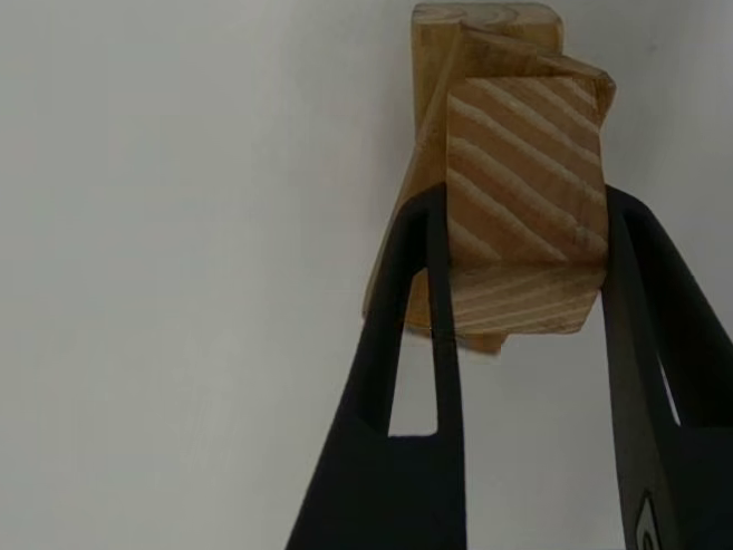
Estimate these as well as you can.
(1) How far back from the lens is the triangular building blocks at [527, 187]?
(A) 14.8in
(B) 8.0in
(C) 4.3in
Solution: C
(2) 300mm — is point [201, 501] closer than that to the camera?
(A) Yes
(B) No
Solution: A
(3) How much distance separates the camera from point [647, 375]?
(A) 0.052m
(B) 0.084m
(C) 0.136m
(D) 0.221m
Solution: B
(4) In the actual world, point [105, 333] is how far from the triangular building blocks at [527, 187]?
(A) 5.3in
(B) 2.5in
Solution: A
